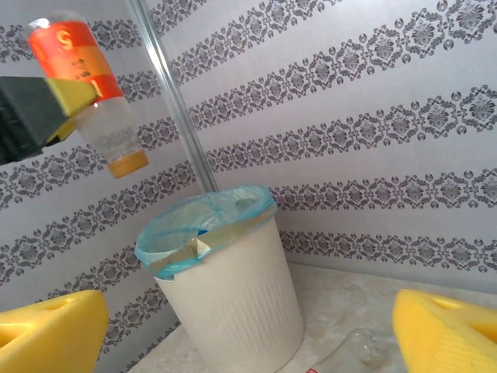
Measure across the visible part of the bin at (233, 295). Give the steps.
Actual size ≈ 22.6 cm
Edge pixels: (167, 299), (289, 271)
Size in the image = √((289 − 167)² + (299 − 271)²) = 125 px
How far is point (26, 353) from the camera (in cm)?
6.2
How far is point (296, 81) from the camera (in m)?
0.64
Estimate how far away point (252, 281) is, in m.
0.50
